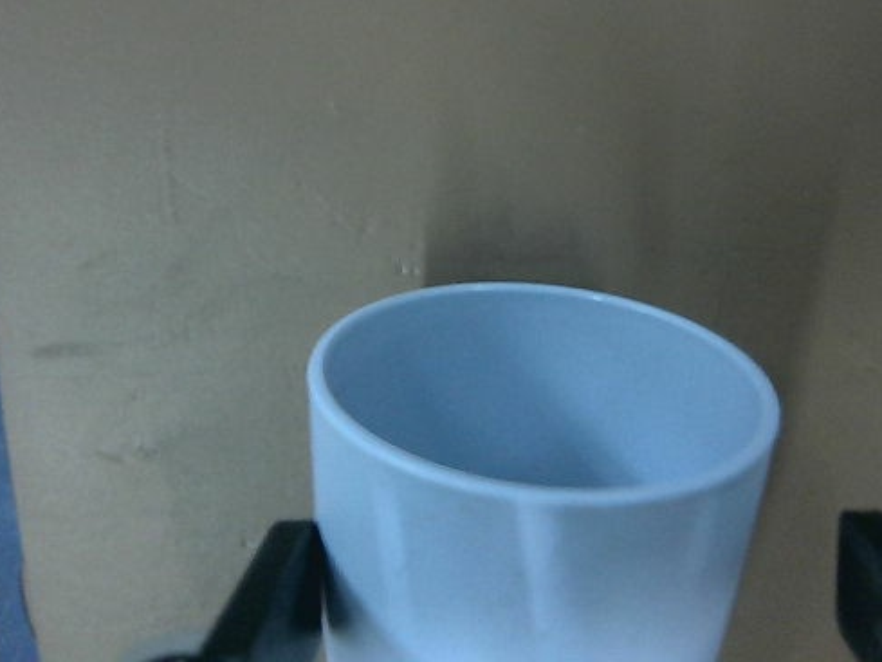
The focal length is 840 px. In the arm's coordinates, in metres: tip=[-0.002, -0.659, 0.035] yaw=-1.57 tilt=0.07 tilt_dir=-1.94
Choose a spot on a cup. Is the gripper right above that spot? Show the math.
Cup: at (540, 455)
Spot straight below the gripper: (562, 493)
Offset right in the image ≈ -0.004 m
Offset up in the image ≈ 0.008 m
Image right, in the arm's axes = (cos(yaw), sin(yaw)) = (cos(-1.57), sin(-1.57)) = (0.001, -1.000)
Image up, in the arm's axes = (-sin(yaw), cos(yaw)) = (1.000, 0.001)
Move = offset right × image right + offset up × image up = -0.004 × (0.001, -1.000) + 0.008 × (1.000, 0.001) = (0.008, 0.004) m
New position = tip + move = (-0.002, -0.659) + (0.008, 0.004) = (0.006, -0.655) m
Length of the move = √(0.008² + 0.004²) = 0.009 m
Lined up (within 0.02 m)? 0.009 < 0.02, so yes
